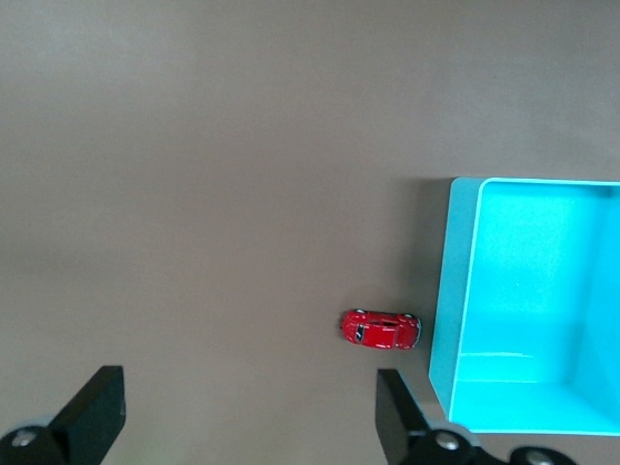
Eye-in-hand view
In order to align with the toy at pixel 367,329, should the arm translate left or right?
(1) left
(2) right
-> (2) right
how much further forward from the jaw tips to the toy at pixel 367,329
(1) 40.1cm
(2) 26.7cm
(3) 11.9cm
(4) 17.8cm
-> (1) 40.1cm
